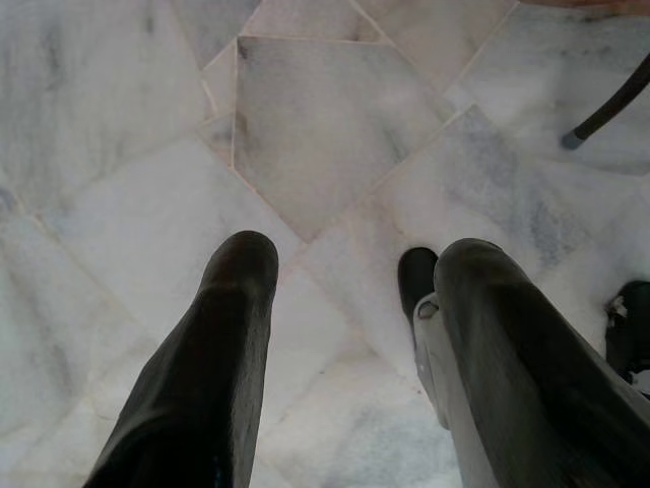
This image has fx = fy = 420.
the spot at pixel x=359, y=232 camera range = 64.5 centimetres
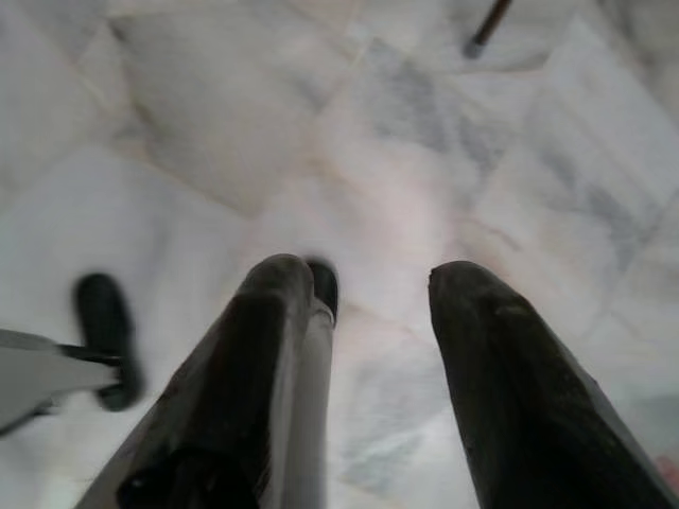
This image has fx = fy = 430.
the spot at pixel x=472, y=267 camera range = 9.1 centimetres
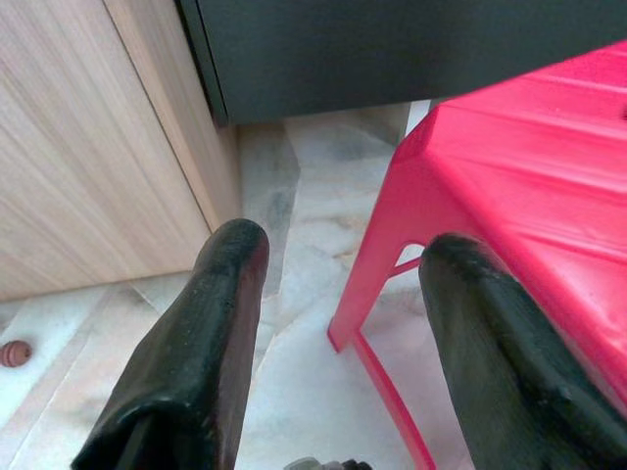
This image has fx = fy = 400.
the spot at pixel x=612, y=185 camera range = 23.2 centimetres
